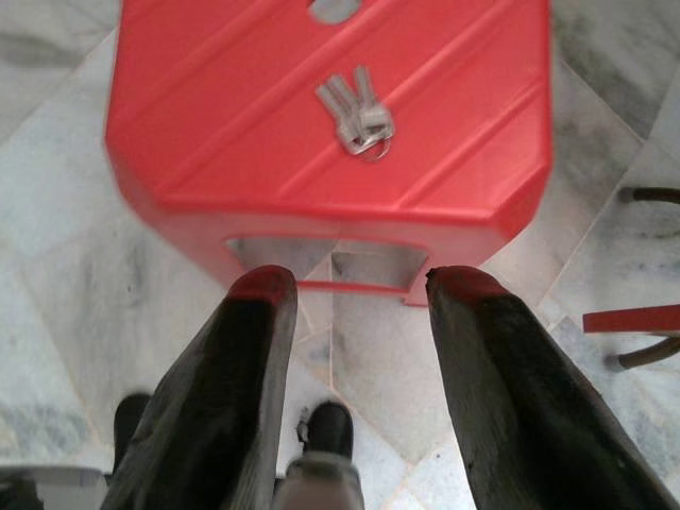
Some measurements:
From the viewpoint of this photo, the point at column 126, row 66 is 25.6 centimeters away.
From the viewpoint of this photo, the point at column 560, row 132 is 70.1 centimeters away.
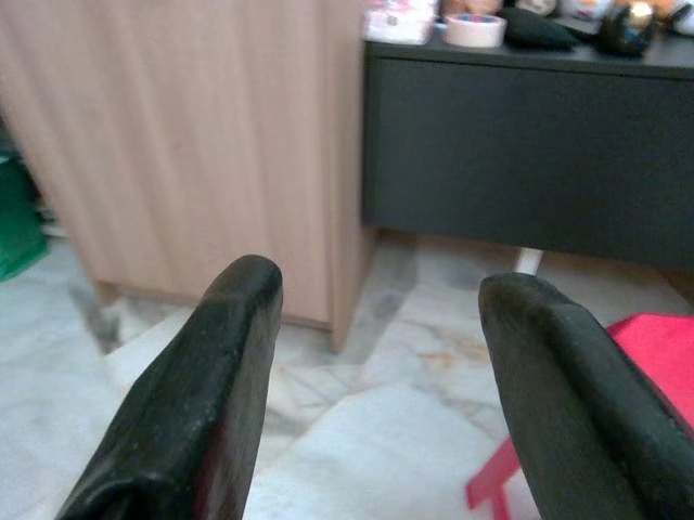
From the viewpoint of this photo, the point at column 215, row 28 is 57.0 centimeters away.
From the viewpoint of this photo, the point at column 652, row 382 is 6.3 centimeters away.
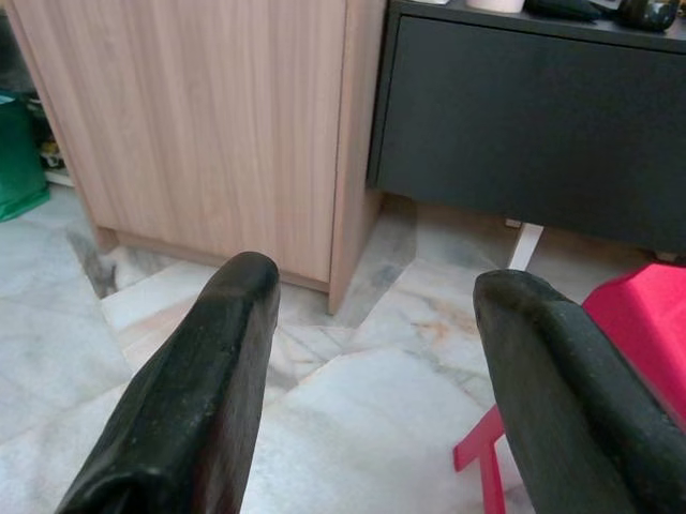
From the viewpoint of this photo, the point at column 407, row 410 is 75.6 centimeters away.
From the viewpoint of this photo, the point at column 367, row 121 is 77.5 centimeters away.
